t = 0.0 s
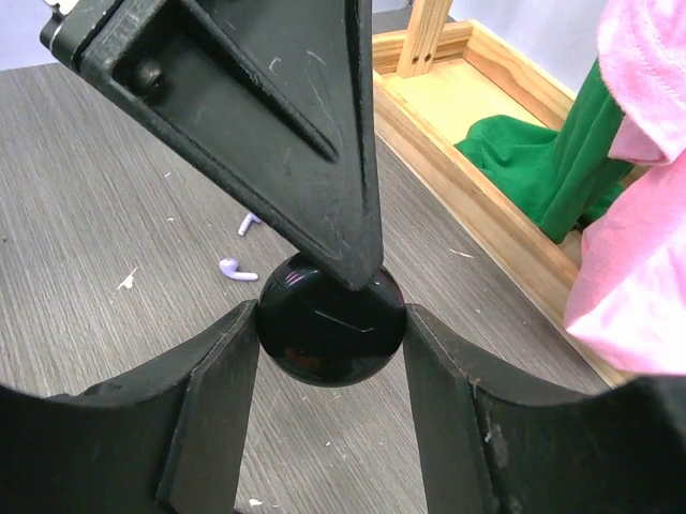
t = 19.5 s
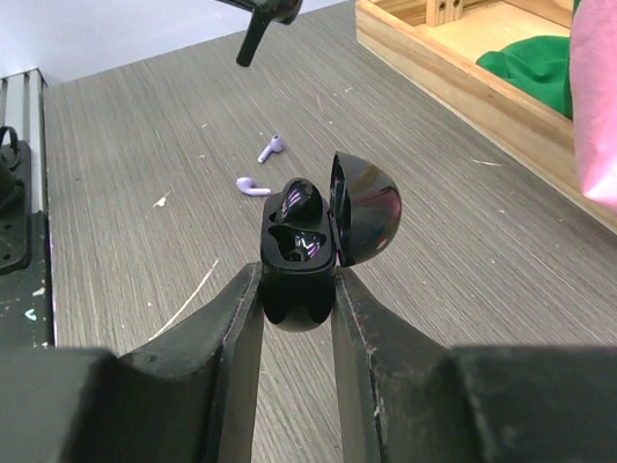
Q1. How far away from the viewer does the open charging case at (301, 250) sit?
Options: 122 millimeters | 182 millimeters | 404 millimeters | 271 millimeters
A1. 122 millimeters

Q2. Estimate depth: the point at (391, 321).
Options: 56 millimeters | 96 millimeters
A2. 96 millimeters

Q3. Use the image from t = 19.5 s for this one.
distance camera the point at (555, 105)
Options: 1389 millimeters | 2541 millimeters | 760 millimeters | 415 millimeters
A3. 415 millimeters

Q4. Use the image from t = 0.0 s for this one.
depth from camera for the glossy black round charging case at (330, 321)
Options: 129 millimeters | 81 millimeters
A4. 129 millimeters

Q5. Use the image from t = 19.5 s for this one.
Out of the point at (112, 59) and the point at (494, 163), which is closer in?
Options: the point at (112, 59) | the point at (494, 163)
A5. the point at (494, 163)

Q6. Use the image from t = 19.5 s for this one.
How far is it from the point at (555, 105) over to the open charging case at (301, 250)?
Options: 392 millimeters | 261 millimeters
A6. 392 millimeters

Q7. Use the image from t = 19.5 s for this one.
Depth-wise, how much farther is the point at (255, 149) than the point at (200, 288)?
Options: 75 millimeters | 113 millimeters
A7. 113 millimeters

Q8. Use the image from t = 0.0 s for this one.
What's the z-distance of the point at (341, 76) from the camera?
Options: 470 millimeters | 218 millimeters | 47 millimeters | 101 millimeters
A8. 101 millimeters

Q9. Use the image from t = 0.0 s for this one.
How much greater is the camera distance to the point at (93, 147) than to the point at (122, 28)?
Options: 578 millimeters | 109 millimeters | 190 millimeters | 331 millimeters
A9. 331 millimeters

